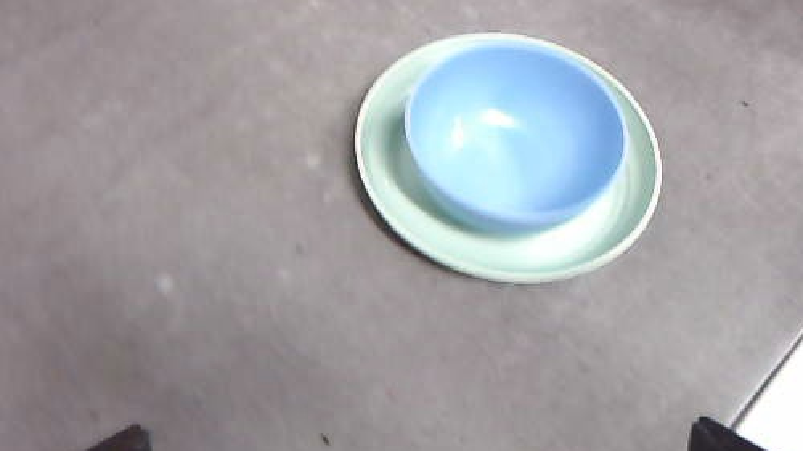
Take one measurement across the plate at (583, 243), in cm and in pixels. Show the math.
Physical size ≈ 20.4 cm
Edges: (357, 158), (659, 158)
Apparent size = 659 − 357 = 302 px
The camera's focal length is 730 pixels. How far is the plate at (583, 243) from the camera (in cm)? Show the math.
Depth = focal length × physical size ÷ apparent size = 730 × 20.4 ÷ 302 = 49.3 cm
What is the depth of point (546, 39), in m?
0.563
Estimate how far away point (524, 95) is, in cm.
49.0
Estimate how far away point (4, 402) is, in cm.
39.1
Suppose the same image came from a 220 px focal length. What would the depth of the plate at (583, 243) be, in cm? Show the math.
Depth = focal length × physical size ÷ apparent size = 220 × 20.4 ÷ 302 = 14.9 cm
